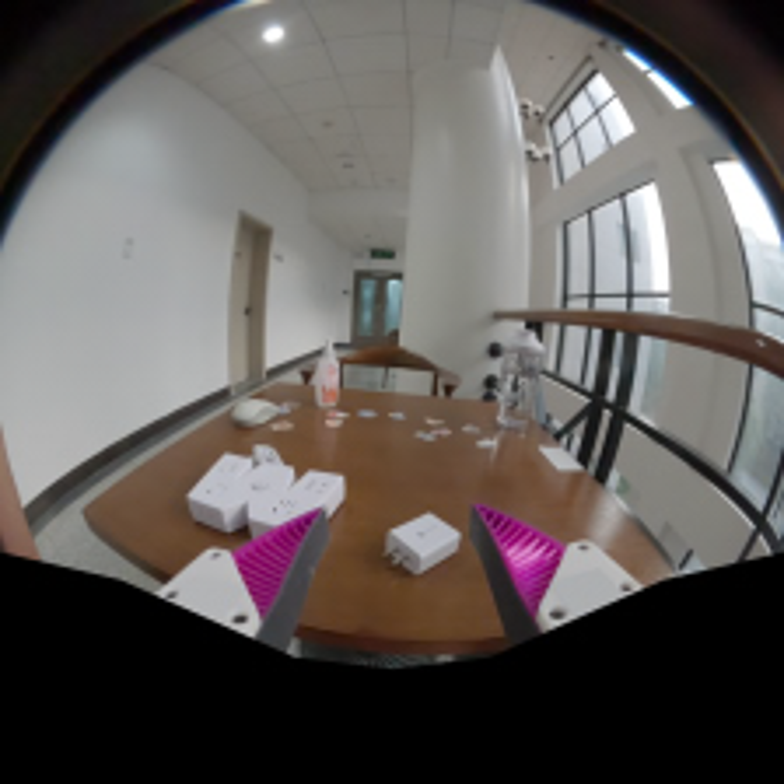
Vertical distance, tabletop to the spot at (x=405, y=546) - 2.2 centimeters
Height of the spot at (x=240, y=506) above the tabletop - 2.8 centimeters
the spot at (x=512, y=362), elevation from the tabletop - 13.8 centimeters
